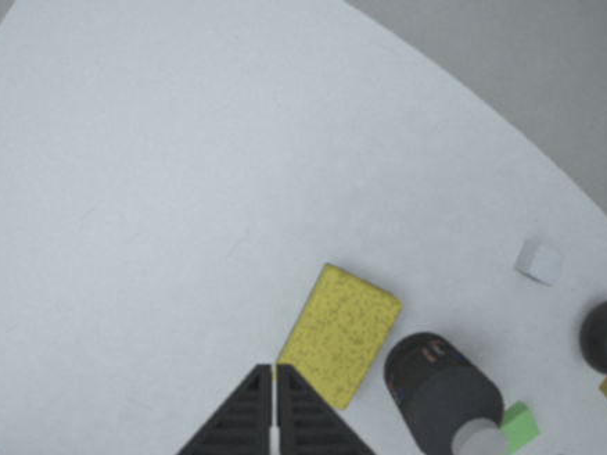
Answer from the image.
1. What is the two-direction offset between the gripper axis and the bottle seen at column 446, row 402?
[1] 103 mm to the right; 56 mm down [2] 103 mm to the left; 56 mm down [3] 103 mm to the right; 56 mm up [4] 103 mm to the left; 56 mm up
1
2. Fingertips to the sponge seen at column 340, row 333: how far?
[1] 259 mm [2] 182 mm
2
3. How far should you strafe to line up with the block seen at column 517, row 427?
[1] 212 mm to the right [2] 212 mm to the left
1
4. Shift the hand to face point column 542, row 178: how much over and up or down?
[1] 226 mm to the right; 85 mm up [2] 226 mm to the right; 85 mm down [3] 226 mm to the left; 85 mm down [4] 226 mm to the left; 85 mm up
1
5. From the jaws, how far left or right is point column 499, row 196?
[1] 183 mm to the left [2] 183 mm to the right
2
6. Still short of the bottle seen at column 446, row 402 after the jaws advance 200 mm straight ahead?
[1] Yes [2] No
2
